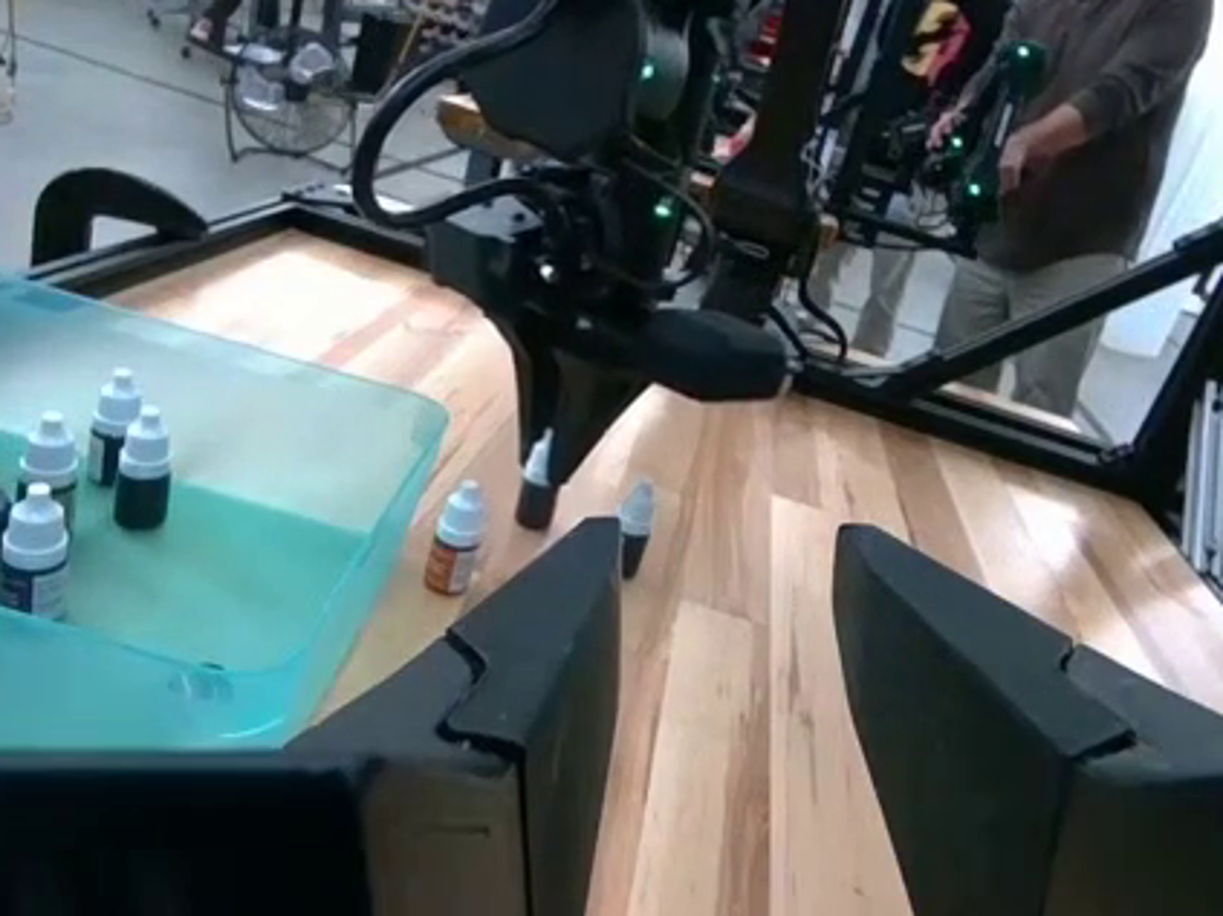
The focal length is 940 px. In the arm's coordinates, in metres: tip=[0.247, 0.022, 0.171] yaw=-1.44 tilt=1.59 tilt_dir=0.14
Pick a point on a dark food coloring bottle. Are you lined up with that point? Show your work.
Dark food coloring bottle: pixel (143, 486)
Spot straight below the gripper: below the picture
Gap right in the picture ≈ -0.175 m
Gap up in the picture ≈ 0.228 m
Picture right, in the arm's axes = (cos(yaw), sin(yaw)) = (cos(-1.44), sin(-1.44)) = (0.130, -0.991)
Picture up, in the arm's axes = (-sin(yaw), cos(yaw)) = (0.991, 0.130)
Move = gap right × picture right + gap up × picture up = -0.175 × (0.130, -0.991) + 0.228 × (0.991, 0.130) = (0.203, 0.203) m
New position = tip + move = (0.247, 0.022) + (0.203, 0.203) = (0.450, 0.225) m
Distance to move = √(0.203² + 0.203²) = 0.287 m
Lined up (within 0.02 m)? 0.287 ≥ 0.02, so no
